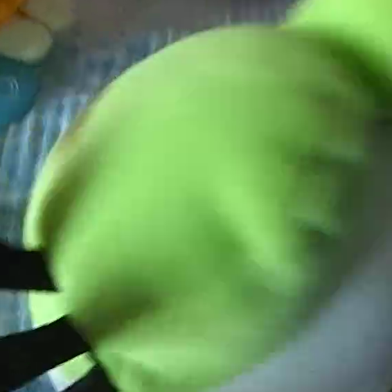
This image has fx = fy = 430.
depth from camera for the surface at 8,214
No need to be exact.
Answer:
Around 15 centimetres
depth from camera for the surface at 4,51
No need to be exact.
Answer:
Around 18 centimetres
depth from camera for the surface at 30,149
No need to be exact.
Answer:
Around 17 centimetres
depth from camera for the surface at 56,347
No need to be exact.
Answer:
Around 6 centimetres
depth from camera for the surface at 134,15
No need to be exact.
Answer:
Around 23 centimetres
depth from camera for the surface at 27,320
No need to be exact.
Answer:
Around 14 centimetres
